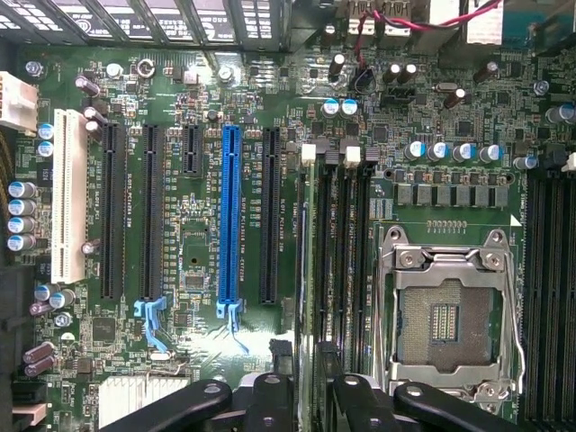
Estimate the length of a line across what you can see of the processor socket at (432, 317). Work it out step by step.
Physical size ≈ 7.6 cm
Endpoints: (374, 315), (516, 320)
Size in pixels = sqrt((516 - 374)^2 + (320 - 315)^2) = 142 px
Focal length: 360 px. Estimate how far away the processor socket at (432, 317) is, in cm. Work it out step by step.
Distance from the camera = focal length * physical size / size in pixels = 360 * 7.6 / 142 = 19.3 cm
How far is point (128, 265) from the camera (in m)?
0.188
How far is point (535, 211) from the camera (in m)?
0.188
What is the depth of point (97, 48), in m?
0.186
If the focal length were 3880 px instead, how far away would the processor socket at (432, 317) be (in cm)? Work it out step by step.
Distance from the camera = focal length * physical size / size in pixels = 3880 * 7.6 / 142 = 207.7 cm
